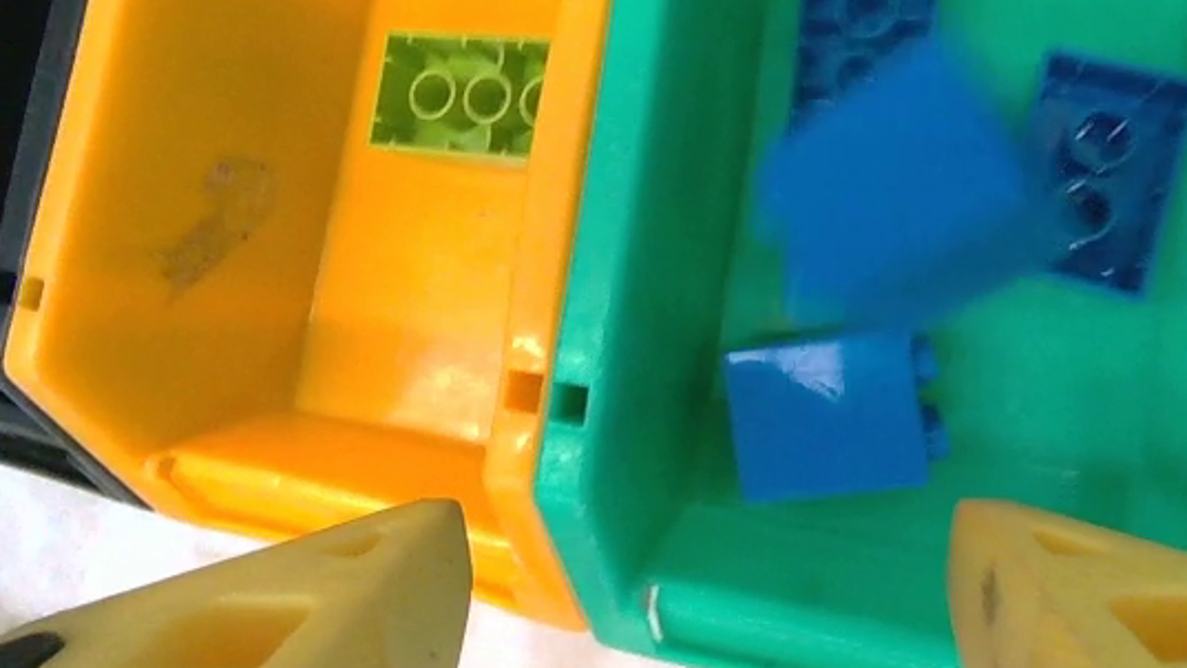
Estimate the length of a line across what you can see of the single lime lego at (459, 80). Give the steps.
Real span ≈ 3.1 cm
Opposite edges: (453, 153), (463, 34)
Apparent span = sqrt((463 - 453)^2 + (153 - 34)^2) = 119 px
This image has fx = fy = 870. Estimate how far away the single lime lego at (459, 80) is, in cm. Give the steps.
Depth = focal length * real span / apparent span = 870 * 3.1 / 119 = 22.7 cm
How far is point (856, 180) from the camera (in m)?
0.176
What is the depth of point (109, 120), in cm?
18.4
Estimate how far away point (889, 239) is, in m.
0.172
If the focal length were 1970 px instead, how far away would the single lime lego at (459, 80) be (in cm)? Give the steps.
Depth = focal length * real span / apparent span = 1970 * 3.1 / 119 = 51.3 cm
